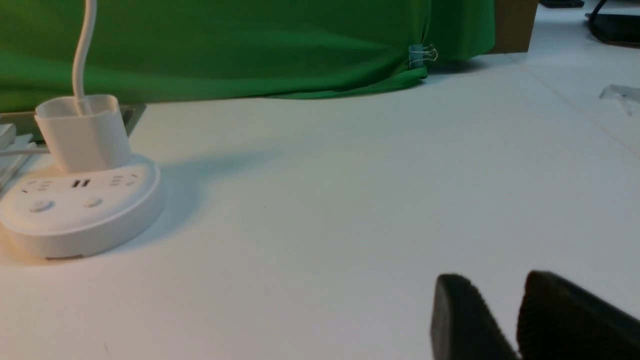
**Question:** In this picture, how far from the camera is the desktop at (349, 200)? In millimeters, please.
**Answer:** Roughly 425 millimeters from the viewpoint.

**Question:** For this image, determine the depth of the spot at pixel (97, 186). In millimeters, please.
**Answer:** I'd say 397 millimeters.

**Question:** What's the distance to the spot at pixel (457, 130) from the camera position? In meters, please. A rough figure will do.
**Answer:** Close to 0.54 meters.

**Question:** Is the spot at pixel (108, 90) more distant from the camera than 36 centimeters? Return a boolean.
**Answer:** True

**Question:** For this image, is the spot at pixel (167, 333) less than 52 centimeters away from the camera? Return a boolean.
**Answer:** True

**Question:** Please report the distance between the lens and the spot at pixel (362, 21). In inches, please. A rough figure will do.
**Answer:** Approximately 25 inches.

